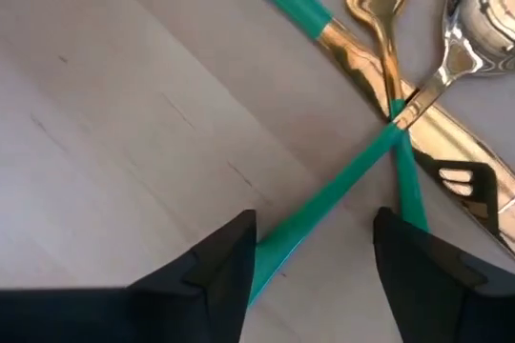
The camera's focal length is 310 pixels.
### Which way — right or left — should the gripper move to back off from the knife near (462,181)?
left

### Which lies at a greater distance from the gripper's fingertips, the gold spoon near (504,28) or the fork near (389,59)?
gold spoon

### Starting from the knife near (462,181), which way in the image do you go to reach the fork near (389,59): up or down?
up

